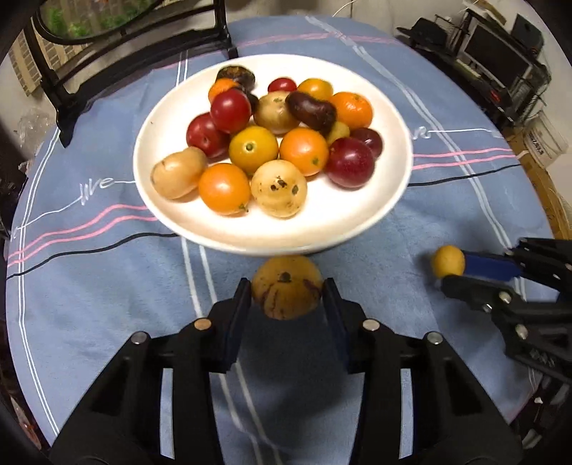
(1) Which horizontal direction in the frame leads the large yellow fruit near (286, 287) to the round worktop near (107, 286)?
Solution: left
(2) To get the large yellow fruit near (286, 287) over to the white plate near (390, 200), would it have to go right or left in the image?
Solution: right
(3) Toward which side of the image, left or right, must the small yellow fruit near (447, 261) move to be horizontally centred?
Solution: left
(4) Determine whether the large yellow fruit near (286, 287) is down or up from the white plate near (390, 200) in the image.
Solution: down
(5) To land on the round worktop near (107, 286), should the white plate near (390, 200) move up or down on screen?
Solution: down
(6) Is the measured width of the large yellow fruit near (286, 287) below 0.09 m? Reply YES or NO.
Solution: YES
